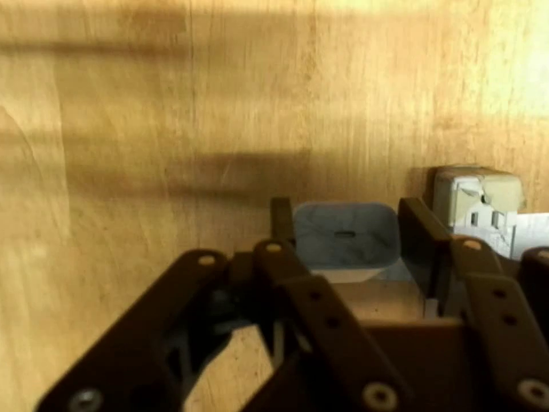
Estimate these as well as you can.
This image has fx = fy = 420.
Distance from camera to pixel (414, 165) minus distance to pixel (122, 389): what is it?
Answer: ~19.9 centimeters.
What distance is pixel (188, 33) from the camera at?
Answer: ~24.9 centimeters.
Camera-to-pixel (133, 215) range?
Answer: ~26.8 centimeters.
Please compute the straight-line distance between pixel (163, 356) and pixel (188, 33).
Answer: ~21.2 centimeters.
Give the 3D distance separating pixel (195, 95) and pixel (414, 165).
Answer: ~14.6 centimeters.
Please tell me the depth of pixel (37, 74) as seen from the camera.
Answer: ~24.7 centimeters.
